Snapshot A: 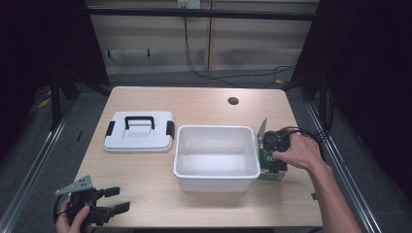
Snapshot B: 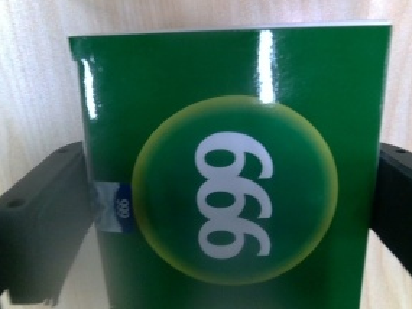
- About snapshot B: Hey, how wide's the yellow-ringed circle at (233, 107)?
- about 52 millimetres
